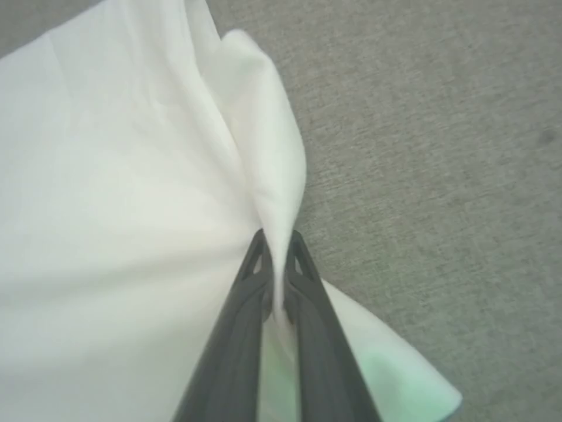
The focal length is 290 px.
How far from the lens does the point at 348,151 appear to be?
10.9cm

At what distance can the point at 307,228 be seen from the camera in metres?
0.107

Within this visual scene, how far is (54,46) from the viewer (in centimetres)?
12.6

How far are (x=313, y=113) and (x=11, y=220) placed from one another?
5.52 inches

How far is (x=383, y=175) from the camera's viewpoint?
0.346 feet

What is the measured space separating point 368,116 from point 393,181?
2.7cm

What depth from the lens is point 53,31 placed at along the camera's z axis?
12.7 cm

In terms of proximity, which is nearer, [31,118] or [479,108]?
[479,108]

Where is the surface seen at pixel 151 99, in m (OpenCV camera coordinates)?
(-0.056, -0.048, 0.121)

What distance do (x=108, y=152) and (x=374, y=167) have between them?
0.363ft

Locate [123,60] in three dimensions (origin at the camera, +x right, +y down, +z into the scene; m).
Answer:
(-0.069, -0.067, 0.122)

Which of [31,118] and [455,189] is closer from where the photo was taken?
[455,189]

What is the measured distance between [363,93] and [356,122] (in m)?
0.012

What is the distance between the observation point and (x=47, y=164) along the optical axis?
0.403ft

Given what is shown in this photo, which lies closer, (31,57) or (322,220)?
(322,220)

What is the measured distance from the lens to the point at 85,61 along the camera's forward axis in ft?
0.407

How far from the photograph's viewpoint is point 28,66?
0.127 m

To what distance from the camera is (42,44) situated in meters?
0.127

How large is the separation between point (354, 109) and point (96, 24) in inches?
4.83

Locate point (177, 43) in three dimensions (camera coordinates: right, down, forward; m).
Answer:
(-0.044, -0.071, 0.118)
